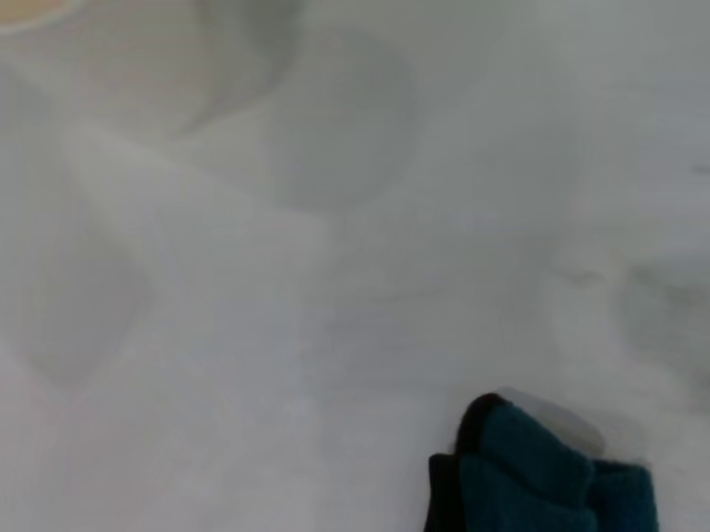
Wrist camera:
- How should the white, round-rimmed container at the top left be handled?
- Hold it gently by its sides and keep it upright in case there is something inside.
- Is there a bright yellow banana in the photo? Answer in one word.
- No
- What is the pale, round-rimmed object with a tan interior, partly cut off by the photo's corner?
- A white cup-like container
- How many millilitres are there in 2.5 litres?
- There are 2,500 millilitres in 2.5 litres.
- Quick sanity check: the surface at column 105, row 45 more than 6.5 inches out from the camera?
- yes
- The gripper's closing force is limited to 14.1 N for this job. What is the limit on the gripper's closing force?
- The gripper's closing force is limited to 14.1 N.
